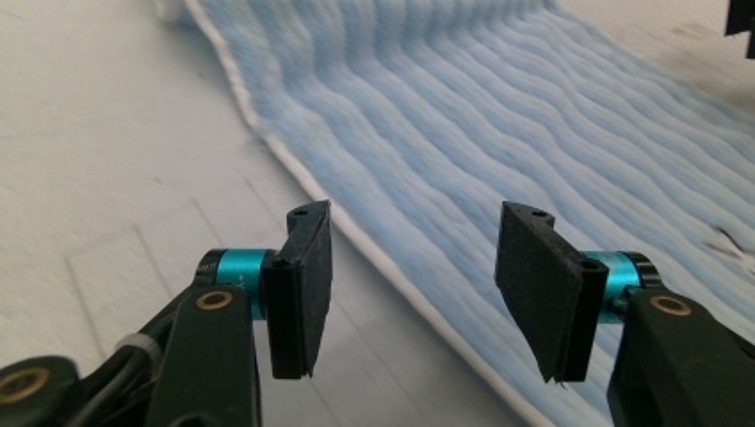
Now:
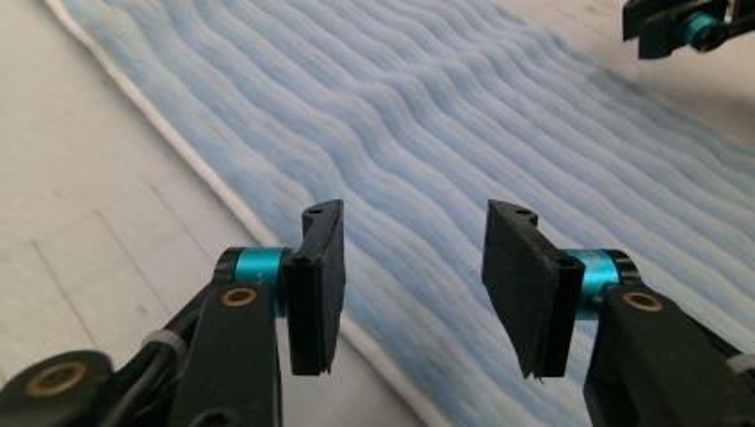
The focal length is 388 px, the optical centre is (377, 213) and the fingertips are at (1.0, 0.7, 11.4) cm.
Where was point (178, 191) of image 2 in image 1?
[271, 186]
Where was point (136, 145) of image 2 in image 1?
[232, 139]
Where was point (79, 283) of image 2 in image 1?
[177, 272]
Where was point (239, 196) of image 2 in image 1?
[331, 196]
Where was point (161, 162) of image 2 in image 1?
[255, 157]
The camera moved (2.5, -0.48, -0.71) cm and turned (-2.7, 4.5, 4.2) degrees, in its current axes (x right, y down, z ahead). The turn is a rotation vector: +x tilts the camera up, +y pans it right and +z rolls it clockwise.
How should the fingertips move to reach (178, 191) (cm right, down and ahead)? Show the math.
Match in image 1: (271, 186)
Lens distortion: small
With the camera's turn undone = (271, 186) rotated by (2.7, -4.5, -4.2) degrees = (235, 176)
Disparity in x = 235 - 178 = 57 px
Pixels from centre = 235 - 377 = -142 px
Depth = (focal length * move right - pixels from centre * move ahead) / disparity = (388 * 2.5 - (-142) * (-0.71)) / 57 = (970 - 100.82) / 57 = 869.18 / 57 = 15.2 cm
Right of the camera = (x - centre x) * depth / focal length = (178 - 377) * 15.2 / 388 = -7.8 cm
Down from the camera = (y - centre y) * depth / focal length = (191 - 213) * 15.2 / 388 = -0.9 cm
Offset = (right, down, depth) - fingertips = (-7.8, -0.9, 15.2) - (1.0, 0.7, 11.4) = (-8.8, -1.6, 3.8) cm
If I closed now, would that point be between the fingertips? no
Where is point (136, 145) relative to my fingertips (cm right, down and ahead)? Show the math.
Match in image 1: (232, 139)
Lens distortion: small
With the camera's turn undone = (232, 139) rotated by (2.7, -4.5, -4.2) degrees = (189, 129)
Disparity in x = 189 - 136 = 53 px
Pixels from centre = 189 - 377 = -188 px
Depth = (focal length * move right - pixels from centre * move ahead) / disparity = (388 * 2.5 - (-188) * (-0.71)) / 53 = (970 - 133.48) / 53 = 836.52 / 53 = 15.8 cm
Right of the camera = (x - centre x) * depth / focal length = (136 - 377) * 15.8 / 388 = -9.8 cm
Down from the camera = (y - centre y) * depth / focal length = (145 - 213) * 15.8 / 388 = -2.8 cm
Offset = (right, down, depth) - fingertips = (-9.8, -2.8, 15.8) - (1.0, 0.7, 11.4) = (-10.8, -3.5, 4.4) cm
If I closed now, would that point be between the fingertips? no
